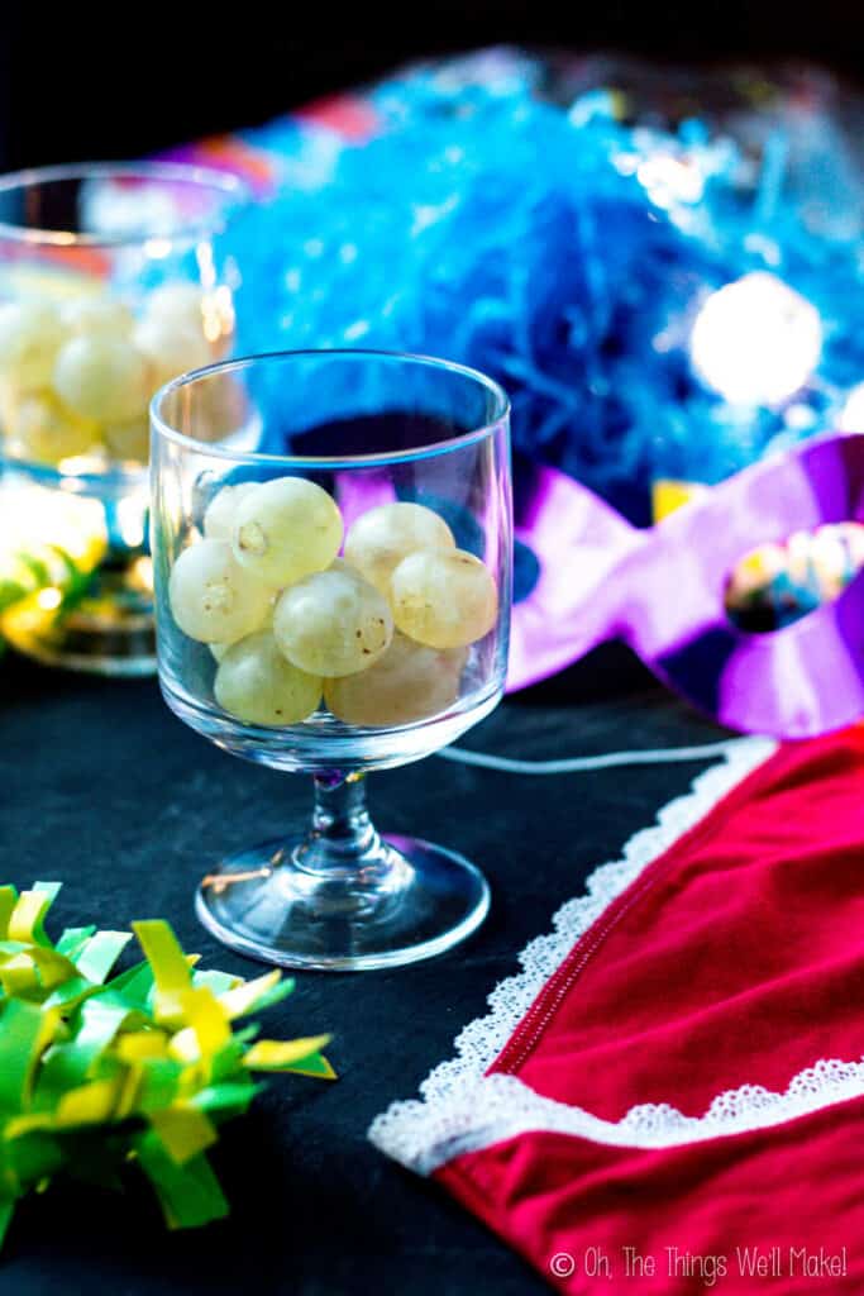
**Question:** will need to grip the clear glass cup at (x=337, y=622), how wide is it
**Answer:** That'd be about 6.1 centimetres.

**Question:** Which of the glass rim at (x=329, y=460) or the white string at (x=592, y=761) is the shorter distance from the camera?
**Answer:** The glass rim, I think.

**Question:** Need the clear glass cup at (x=337, y=622)'s length.
**Answer:** 10.8 centimetres end to end.

**Question:** How far into the scene is the white grape at (x=397, y=686), counting from the camera?
**Answer:** Estimated at 41.1 centimetres.

